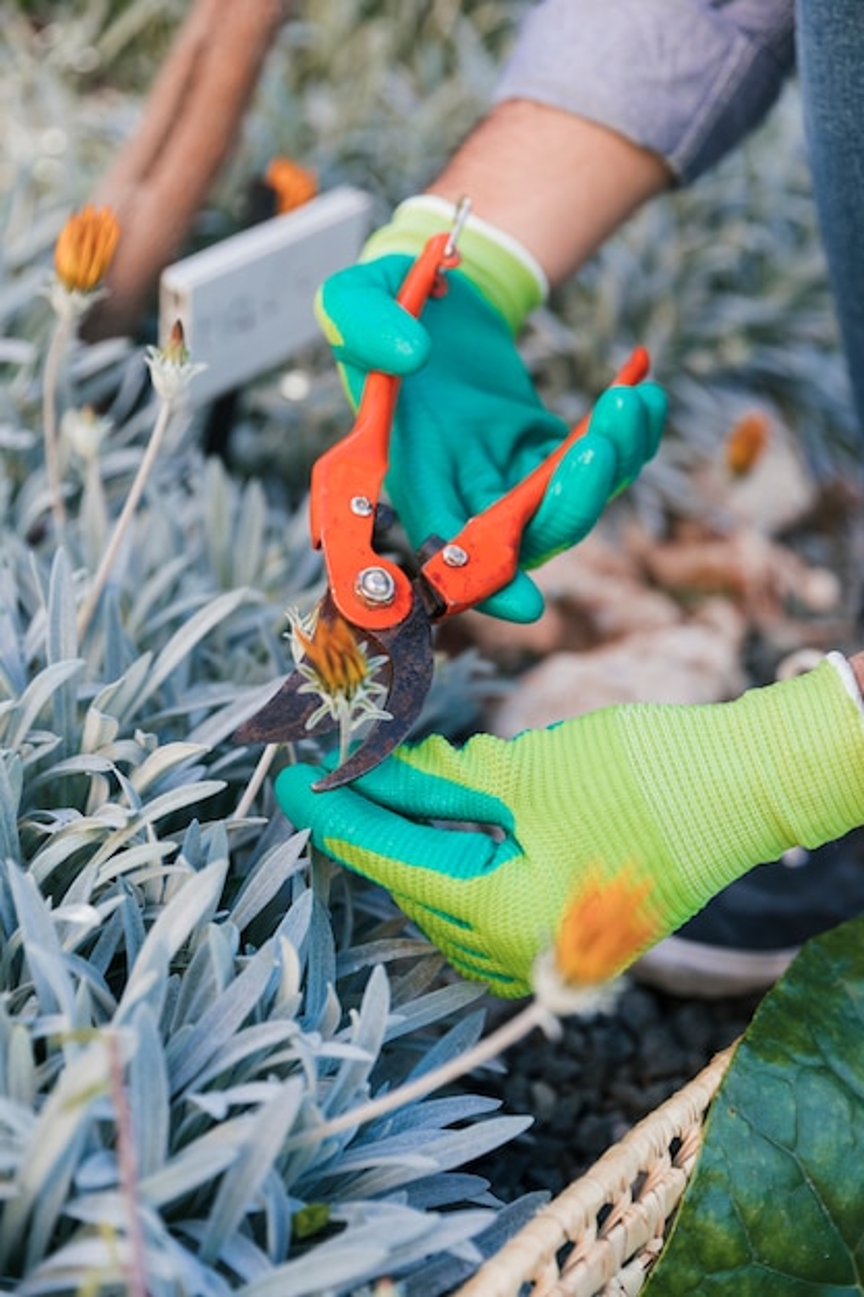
Does the pruning shears near (378, 574) surpass 9 cm in width?
=> no
Quick check: width of the orange pruner handle near (365, 477) in centimetres?
=> 2.3
Edge to edge, how wide is the green gardening glove near (475, 392) in centimetres?
=> 10.0
